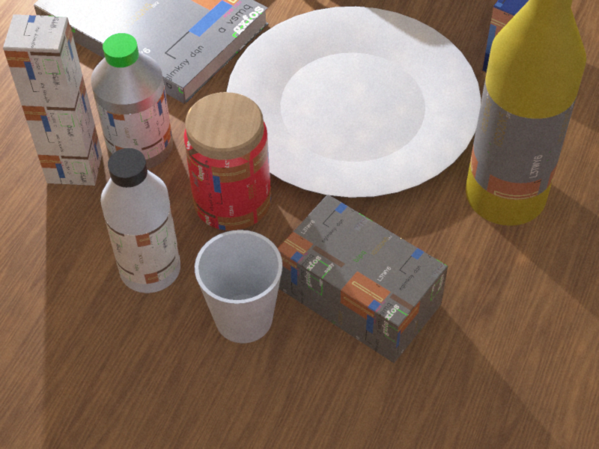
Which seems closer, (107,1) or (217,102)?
(217,102)

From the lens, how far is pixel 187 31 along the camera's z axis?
113.7 cm

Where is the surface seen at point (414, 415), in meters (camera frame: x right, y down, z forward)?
(0.095, 0.157, 0.910)

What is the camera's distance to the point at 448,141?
1060 millimetres

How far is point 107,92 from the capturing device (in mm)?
984

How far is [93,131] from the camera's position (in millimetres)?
1036

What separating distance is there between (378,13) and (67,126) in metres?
0.36

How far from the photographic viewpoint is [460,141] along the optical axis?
1057 millimetres

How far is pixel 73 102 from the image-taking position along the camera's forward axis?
0.96 meters

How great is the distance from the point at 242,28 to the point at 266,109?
0.10 metres

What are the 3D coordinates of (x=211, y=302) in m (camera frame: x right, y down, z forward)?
(-0.071, 0.063, 0.896)

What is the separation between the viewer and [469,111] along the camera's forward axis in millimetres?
1079

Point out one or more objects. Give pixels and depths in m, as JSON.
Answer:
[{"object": "book", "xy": [167, 33], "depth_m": 1.136}, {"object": "bottle", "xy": [132, 100], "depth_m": 0.985}]

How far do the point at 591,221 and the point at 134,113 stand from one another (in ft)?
1.41

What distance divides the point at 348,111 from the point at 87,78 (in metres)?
0.27

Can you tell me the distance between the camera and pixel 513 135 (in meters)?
0.92

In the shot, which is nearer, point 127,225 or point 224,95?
point 127,225

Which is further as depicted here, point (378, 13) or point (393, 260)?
point (378, 13)
